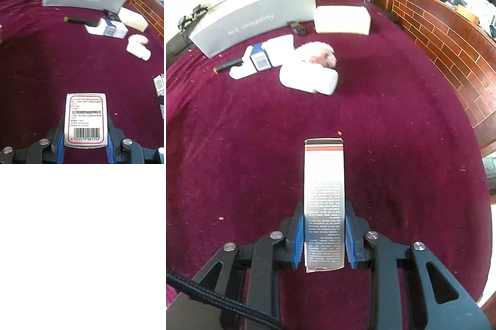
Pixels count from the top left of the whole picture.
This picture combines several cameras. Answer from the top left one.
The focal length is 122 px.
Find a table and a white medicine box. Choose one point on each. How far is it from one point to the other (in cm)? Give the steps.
Table: at (48, 64), depth ≈ 21.8 cm
White medicine box: at (85, 119), depth ≈ 9.3 cm
Offset in the image plane ≈ 9.6 cm
Depth offset = 21.8 − 9.3 = 12.5 cm
Distance = √(offset in the image plane² + depth offset²) = √(9.6² + 12.5²) = 15.8 cm
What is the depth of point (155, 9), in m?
0.766
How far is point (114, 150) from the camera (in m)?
0.070
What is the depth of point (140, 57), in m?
0.293
